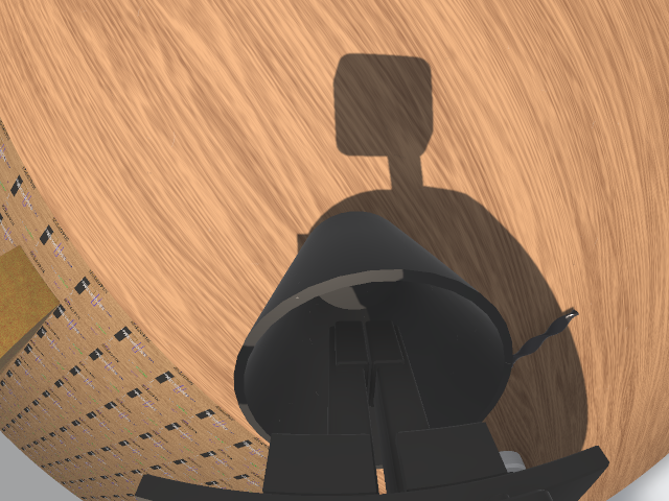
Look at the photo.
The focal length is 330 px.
In camera coordinates, the cup @ (424, 314) has a depth of 15.0 centimeters.
Of the point at (658, 151) and the point at (293, 372), the one with the larger depth is the point at (658, 151).
Of the point at (141, 16) and the point at (527, 252), nearest the camera position is the point at (141, 16).
The estimated depth of the point at (309, 209) from the camera is 17.0 centimeters.
For the point at (417, 42) versus the point at (120, 377), the deeper object is the point at (120, 377).
The actual distance between the cup @ (424, 314) and the point at (309, 209) is close to 7.8 centimeters.
